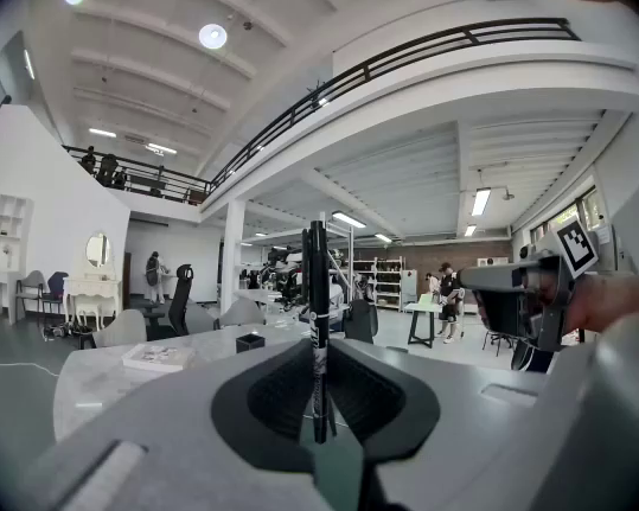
Prompt: In this image, which is closer: pixel x=263, y=155 or pixel x=426, y=147?
Response: pixel x=426, y=147

Prompt: Quick one: depth of pixel x=203, y=286? Give it in metres. Number only.
Response: 5.70

Prompt: Looking at this photo, what's the depth of pixel x=446, y=114? Give it in metres. Number only.
Response: 1.06

Prompt: Measure how much further back pixel x=212, y=132 is relative to pixel x=372, y=94. Give it in metres. Number only.
Response: 4.26

Prompt: how far away is pixel x=393, y=114 from the camera in this shot
Give it in metres. Number only.
Response: 1.23

